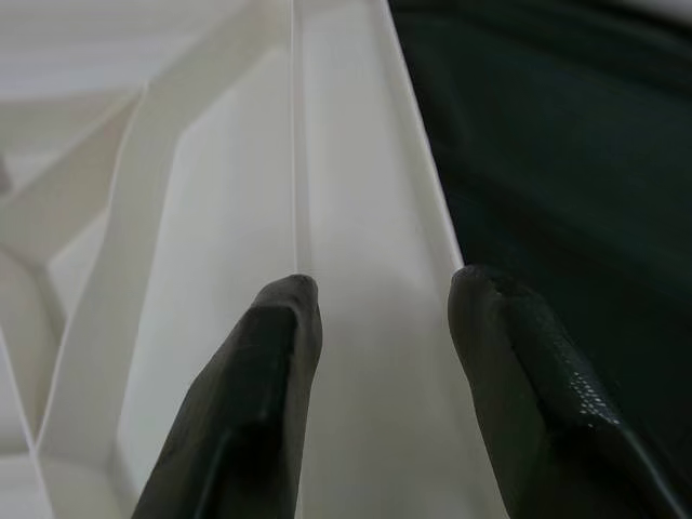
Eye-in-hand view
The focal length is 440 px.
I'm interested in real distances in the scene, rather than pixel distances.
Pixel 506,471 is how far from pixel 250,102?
18.0 cm.
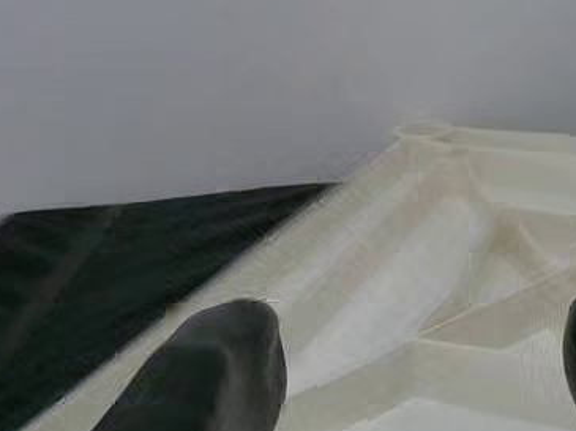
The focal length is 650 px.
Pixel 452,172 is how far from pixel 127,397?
48.7 cm.
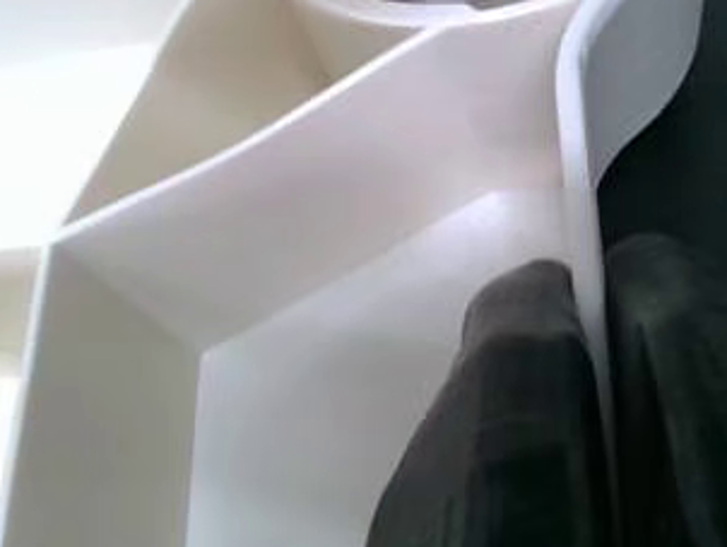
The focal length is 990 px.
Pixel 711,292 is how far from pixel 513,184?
5.5 cm.
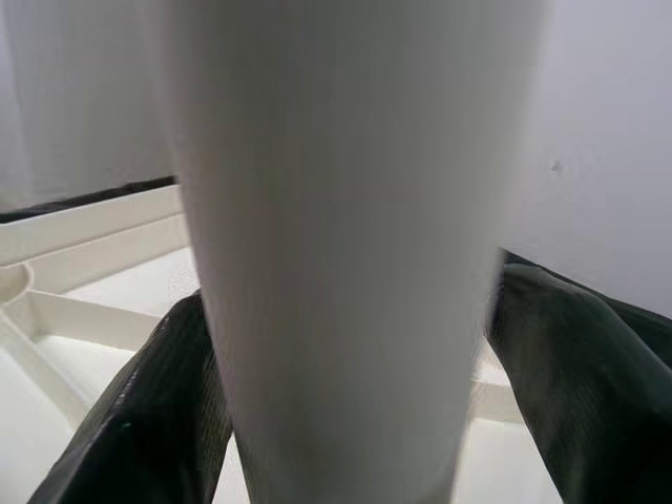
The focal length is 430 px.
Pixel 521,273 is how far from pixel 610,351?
2.2 cm.
